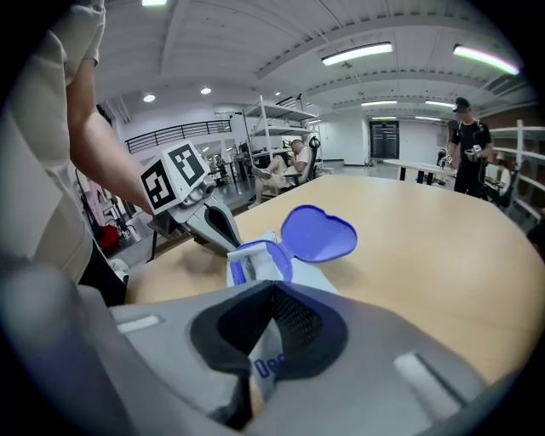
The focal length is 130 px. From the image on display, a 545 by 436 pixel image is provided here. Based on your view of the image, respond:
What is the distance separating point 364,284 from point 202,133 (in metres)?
9.45

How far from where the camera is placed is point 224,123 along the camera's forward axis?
7193 mm

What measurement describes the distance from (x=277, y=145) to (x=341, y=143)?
3322 mm

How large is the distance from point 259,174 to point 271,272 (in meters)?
2.04

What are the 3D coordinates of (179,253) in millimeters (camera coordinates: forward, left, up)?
(278, 238, -90)

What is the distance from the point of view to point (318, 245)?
0.495 ft

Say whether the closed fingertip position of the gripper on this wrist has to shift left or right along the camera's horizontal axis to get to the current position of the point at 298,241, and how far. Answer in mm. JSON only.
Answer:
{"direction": "right", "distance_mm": 41}

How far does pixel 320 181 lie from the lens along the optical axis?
653 millimetres

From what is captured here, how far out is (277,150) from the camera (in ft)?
7.46

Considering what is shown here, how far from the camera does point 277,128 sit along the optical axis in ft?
7.11

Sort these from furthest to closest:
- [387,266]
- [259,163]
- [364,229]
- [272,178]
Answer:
1. [259,163]
2. [272,178]
3. [364,229]
4. [387,266]

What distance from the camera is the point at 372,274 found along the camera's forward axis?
0.480ft

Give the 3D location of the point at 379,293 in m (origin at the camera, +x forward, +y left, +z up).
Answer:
(0.120, -0.135, -0.095)

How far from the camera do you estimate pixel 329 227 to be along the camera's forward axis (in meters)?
0.17

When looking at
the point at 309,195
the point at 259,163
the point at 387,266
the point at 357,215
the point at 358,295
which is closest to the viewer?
the point at 358,295

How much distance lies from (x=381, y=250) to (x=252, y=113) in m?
3.00

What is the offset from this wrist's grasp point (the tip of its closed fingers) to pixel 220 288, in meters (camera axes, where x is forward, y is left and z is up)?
(0.069, 0.073, -0.055)

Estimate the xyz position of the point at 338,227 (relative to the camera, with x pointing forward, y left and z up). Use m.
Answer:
(0.159, -0.087, -0.013)

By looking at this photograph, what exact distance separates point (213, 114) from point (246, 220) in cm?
982.2

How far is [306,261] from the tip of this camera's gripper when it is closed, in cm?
5.8

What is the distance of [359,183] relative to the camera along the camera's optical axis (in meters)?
0.53

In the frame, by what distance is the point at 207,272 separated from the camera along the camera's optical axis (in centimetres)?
21.0

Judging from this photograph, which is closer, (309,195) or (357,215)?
(357,215)

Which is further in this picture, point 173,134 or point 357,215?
point 173,134

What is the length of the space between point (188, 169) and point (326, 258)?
0.21m

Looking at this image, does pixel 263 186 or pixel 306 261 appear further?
pixel 263 186

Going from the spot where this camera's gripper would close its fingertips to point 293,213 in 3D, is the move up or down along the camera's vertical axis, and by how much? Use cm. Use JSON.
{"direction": "up", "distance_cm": 6.0}
